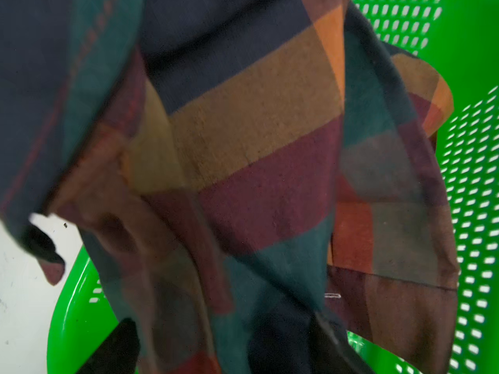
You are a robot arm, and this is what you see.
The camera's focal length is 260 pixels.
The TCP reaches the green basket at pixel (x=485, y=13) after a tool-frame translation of 177 millimetres to the right, 103 millimetres up and 145 millimetres forward.
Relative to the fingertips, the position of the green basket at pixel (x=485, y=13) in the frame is higher.
